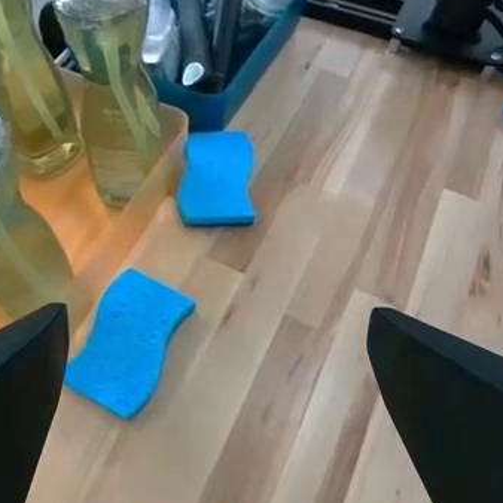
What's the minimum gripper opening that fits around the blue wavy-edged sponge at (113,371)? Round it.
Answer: About 6 cm
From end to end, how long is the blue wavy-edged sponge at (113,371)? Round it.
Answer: About 11 cm
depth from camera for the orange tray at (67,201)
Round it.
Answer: About 47 cm
